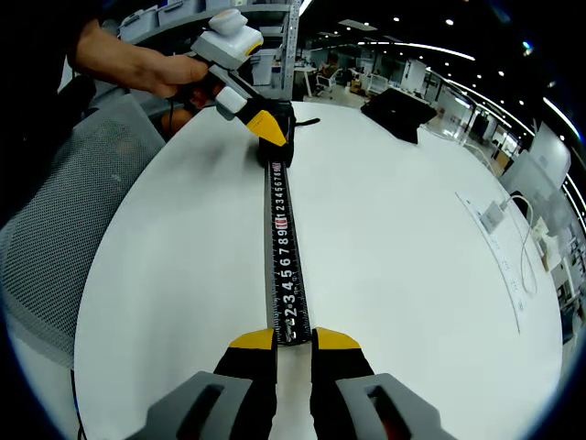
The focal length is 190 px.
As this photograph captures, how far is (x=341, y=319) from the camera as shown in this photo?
0.459ft

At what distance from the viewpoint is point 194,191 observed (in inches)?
8.52

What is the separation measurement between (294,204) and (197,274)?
12.4 cm

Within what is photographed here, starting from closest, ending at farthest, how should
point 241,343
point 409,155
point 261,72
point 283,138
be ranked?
point 241,343
point 283,138
point 409,155
point 261,72

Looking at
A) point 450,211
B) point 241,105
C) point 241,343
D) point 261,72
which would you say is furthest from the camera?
point 261,72

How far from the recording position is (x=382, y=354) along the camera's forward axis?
0.122 metres

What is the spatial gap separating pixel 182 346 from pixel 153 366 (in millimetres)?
36

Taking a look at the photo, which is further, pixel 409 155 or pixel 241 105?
pixel 409 155

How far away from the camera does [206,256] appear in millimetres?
163

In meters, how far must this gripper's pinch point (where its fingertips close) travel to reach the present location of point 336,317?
0.032

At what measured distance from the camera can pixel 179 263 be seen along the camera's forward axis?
155mm

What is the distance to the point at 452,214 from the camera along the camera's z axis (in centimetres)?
24.2

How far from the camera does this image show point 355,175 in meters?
0.263

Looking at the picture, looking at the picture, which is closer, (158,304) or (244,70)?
(158,304)

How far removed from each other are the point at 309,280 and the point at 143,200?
23.8 cm

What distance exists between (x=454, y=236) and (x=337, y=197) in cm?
18.5

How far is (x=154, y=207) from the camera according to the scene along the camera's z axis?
0.639 ft

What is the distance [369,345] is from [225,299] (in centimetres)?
12.0

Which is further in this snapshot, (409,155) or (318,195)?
(409,155)

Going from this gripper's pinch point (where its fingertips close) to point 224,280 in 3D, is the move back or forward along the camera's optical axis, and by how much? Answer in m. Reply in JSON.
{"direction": "forward", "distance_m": 0.025}

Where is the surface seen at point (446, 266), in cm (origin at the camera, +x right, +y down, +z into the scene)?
(18.0, 3.9, 17.8)

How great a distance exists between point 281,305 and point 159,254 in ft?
0.436

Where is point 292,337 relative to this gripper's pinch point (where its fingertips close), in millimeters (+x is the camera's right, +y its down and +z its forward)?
(-6, 2, -18)

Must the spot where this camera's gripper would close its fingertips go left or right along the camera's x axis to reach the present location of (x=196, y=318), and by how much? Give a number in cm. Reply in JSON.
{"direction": "left", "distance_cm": 8.2}

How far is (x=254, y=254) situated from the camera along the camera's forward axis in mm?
170

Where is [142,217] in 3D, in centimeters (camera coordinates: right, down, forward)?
(-18.8, -2.0, 18.3)

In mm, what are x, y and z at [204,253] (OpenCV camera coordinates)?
(-84, 18, 165)
